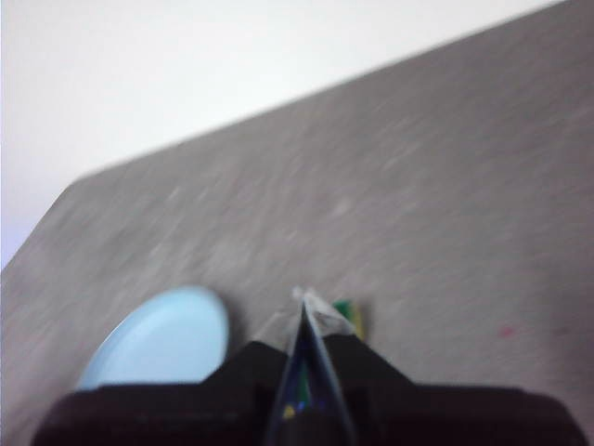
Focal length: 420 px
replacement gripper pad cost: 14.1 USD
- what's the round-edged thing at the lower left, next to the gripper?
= a pale blue plate or shallow dish
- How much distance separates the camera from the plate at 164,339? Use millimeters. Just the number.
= 505
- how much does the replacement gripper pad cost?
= The replacement gripper pad costs 14.1 USD.
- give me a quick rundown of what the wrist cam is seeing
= A blurry, tilted view of a grey surface with a plain white area beyond it. A light blue plate-like item sits at the lower left, and the dark gripper comes in from the bottom. Near the gripper's tip there's something shiny and clear-looking with green and yellow parts.
